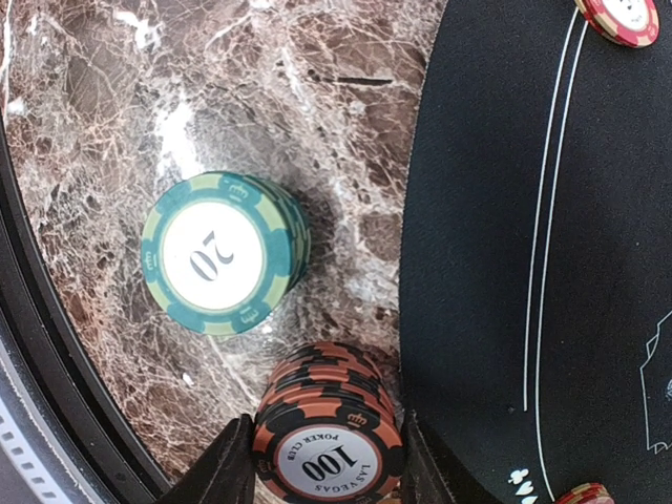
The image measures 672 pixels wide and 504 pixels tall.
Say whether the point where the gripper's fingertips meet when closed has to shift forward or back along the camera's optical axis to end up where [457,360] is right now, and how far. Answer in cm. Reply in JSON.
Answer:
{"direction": "forward", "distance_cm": 1.8}

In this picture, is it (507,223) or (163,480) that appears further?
(163,480)

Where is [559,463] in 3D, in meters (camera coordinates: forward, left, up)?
(0.115, -0.101, -0.091)

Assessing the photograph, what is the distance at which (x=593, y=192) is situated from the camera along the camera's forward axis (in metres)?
0.100

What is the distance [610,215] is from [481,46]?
0.244 ft

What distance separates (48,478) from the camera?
13.5 cm

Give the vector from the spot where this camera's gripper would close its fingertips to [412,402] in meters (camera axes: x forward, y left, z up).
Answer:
(0.021, -0.029, 0.000)

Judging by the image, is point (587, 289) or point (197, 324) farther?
point (587, 289)

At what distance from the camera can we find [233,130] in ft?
0.355

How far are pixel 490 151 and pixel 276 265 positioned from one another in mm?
74

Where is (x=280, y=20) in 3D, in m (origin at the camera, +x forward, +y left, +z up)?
(0.102, 0.015, 0.077)

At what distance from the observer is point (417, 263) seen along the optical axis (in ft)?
0.354

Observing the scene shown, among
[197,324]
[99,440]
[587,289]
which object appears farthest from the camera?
[99,440]

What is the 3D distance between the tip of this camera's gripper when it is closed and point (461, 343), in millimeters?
52

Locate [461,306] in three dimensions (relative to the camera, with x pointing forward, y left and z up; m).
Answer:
(0.109, -0.043, -0.017)

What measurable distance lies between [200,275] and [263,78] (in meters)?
0.066

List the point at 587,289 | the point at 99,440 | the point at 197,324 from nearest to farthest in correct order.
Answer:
the point at 197,324 < the point at 587,289 < the point at 99,440

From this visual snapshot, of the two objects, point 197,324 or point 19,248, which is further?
point 19,248

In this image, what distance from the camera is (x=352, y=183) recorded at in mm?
108

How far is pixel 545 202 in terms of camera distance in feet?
0.336

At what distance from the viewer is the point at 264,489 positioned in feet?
0.414

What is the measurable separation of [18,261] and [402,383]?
170mm

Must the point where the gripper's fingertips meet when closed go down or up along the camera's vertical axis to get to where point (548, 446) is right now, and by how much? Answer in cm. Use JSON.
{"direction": "down", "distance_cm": 2.8}

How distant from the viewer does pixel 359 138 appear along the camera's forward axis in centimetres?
10.6

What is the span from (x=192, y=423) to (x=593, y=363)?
0.158 m

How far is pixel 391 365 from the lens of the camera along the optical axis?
0.115 metres
